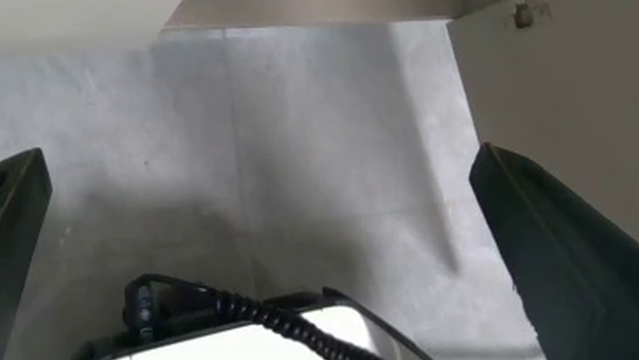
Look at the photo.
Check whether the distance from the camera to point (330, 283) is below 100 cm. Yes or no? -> Yes
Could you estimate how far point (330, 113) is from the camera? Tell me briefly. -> Approximately 79.0 cm.
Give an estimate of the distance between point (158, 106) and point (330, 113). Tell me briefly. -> Roughly 23.5 cm in a straight line.
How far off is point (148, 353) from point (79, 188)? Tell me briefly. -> Roughly 27.9 cm.
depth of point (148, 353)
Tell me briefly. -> 44.3 cm.
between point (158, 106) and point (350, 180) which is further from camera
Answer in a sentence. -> My answer is point (350, 180).
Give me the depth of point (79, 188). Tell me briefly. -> Somewhere near 64.2 cm.
